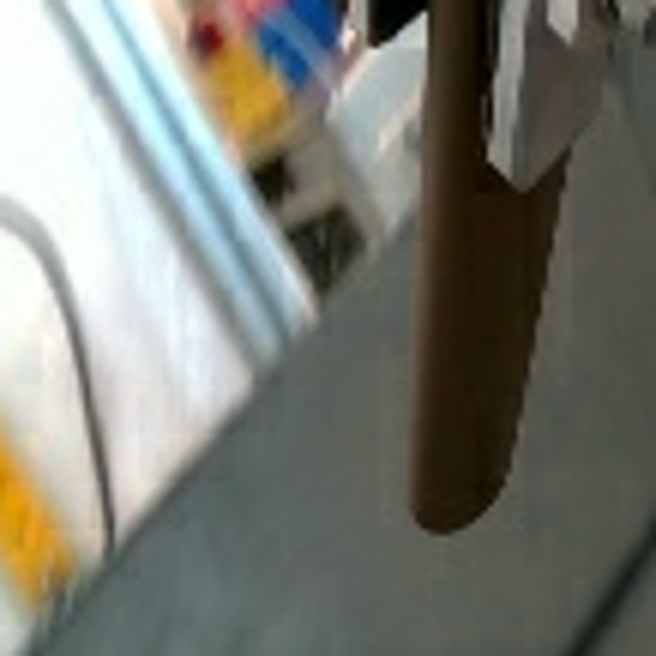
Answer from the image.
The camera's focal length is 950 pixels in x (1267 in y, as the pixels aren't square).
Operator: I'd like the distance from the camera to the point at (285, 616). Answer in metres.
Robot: Approx. 0.488 m
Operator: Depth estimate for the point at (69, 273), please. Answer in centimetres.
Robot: Approx. 59.0 cm
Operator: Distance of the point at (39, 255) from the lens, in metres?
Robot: Approx. 0.582 m
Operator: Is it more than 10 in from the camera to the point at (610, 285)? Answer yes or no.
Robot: Yes
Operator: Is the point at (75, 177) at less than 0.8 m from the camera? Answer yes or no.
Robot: Yes
